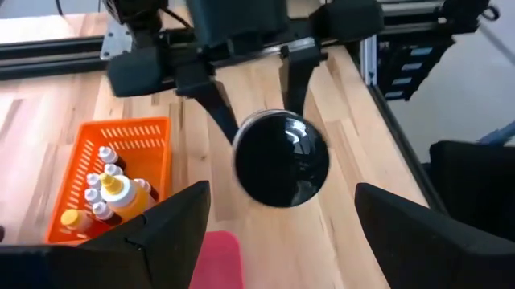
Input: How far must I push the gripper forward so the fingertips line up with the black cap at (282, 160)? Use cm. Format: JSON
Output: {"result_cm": 1}
